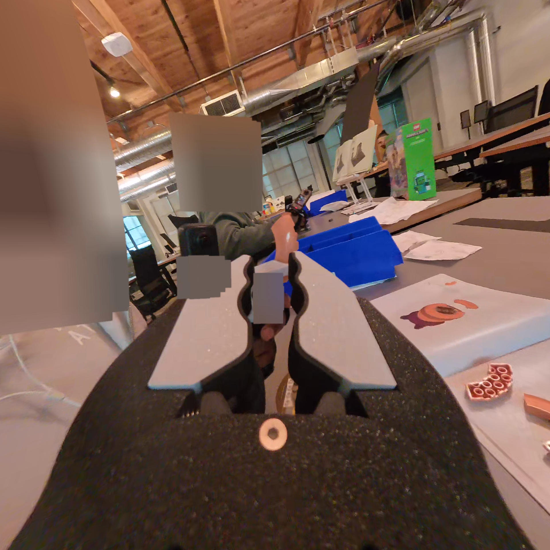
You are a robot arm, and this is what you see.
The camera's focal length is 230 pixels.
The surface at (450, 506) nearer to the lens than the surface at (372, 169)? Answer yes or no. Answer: yes
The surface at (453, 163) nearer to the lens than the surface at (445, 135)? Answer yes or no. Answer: yes
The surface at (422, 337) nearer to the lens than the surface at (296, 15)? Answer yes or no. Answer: yes
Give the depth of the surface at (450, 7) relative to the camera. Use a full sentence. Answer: The surface at (450, 7) has a depth from the camera of 3.91 m.
